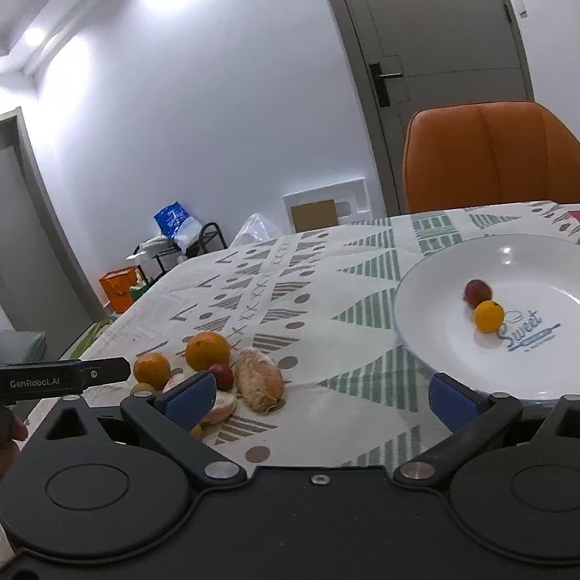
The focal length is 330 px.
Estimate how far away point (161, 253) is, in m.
1.968
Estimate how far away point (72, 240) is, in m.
2.143
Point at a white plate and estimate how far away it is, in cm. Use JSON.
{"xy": [574, 319], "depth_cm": 21.0}
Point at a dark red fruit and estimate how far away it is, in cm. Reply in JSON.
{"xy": [478, 291], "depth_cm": 25.4}
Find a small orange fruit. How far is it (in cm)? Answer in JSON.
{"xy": [488, 315], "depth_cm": 22.7}
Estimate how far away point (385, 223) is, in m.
0.491
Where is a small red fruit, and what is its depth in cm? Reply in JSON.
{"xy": [222, 373], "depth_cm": 26.6}
